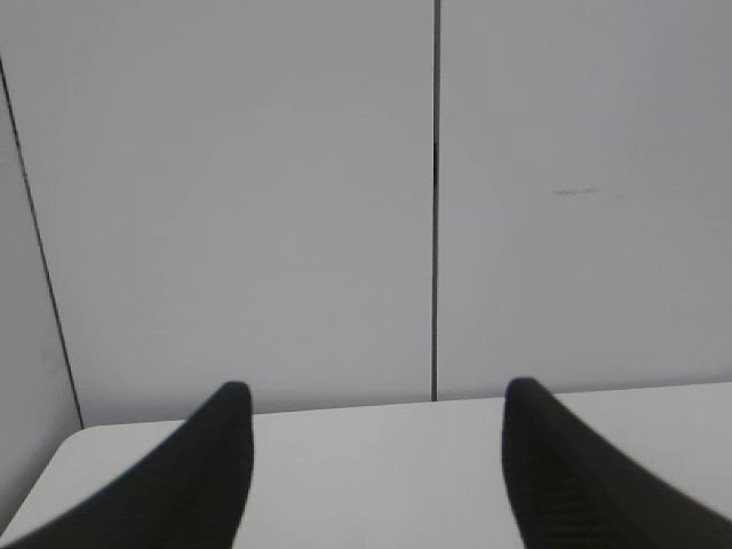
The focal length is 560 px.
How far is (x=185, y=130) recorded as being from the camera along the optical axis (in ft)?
1.738

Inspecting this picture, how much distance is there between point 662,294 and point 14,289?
66.1 cm

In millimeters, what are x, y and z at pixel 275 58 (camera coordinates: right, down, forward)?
(-82, -179, 512)

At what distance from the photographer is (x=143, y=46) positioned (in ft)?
1.649

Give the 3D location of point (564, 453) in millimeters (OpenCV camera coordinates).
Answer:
(30, 30, 87)

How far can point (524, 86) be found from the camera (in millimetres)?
535

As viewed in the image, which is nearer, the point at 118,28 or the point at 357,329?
the point at 118,28

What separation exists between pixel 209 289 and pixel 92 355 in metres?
0.148

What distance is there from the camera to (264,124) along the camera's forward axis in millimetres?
532

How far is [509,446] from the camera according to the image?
0.109 metres

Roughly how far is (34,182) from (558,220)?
0.517m

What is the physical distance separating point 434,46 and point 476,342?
316 millimetres

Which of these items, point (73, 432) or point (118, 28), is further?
point (73, 432)

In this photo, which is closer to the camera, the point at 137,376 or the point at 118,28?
the point at 118,28

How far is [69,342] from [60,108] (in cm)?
24.2

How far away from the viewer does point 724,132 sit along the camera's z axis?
1.854 ft

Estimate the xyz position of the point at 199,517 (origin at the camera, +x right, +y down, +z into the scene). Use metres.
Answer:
(-0.025, 0.039, 0.084)

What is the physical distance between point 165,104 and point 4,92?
0.141 m

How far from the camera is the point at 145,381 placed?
61.9cm

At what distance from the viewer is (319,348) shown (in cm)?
62.0

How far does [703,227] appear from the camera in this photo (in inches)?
23.59
